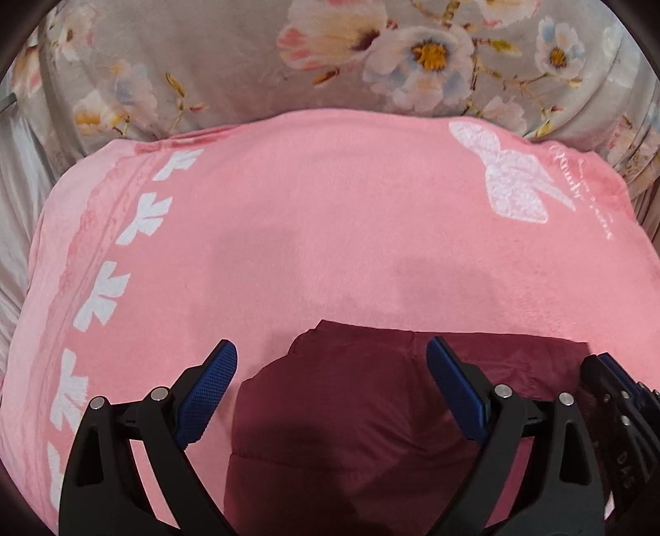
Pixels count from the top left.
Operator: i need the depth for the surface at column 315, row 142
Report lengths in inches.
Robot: The surface at column 315, row 142 sits about 14.1 inches away.
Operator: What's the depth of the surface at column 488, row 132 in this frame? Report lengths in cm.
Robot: About 38.8 centimeters.
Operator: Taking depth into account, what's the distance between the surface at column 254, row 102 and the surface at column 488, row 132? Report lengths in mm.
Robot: Best guess: 467 millimeters.
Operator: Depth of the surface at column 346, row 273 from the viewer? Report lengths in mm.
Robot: The surface at column 346, row 273 sits about 239 millimeters away.
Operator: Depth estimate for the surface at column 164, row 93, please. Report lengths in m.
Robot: Around 0.330 meters.
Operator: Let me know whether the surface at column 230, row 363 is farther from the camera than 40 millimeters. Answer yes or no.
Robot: Yes.
